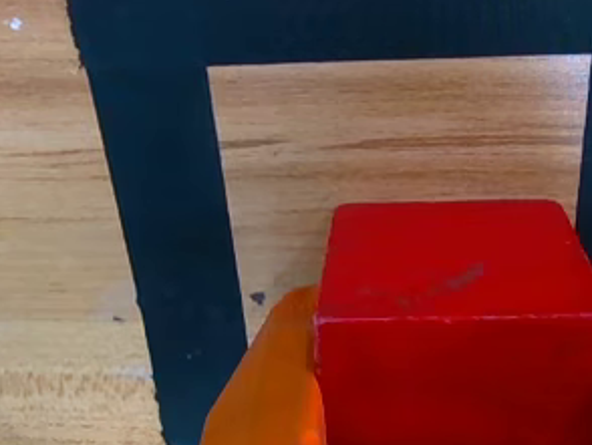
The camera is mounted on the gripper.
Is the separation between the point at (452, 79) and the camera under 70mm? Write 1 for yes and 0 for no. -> 0
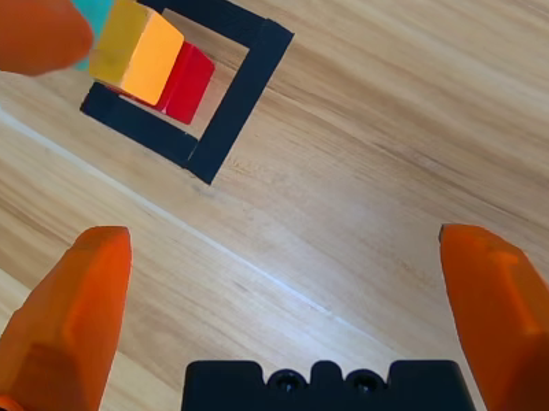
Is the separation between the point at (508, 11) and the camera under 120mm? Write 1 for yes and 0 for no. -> 0
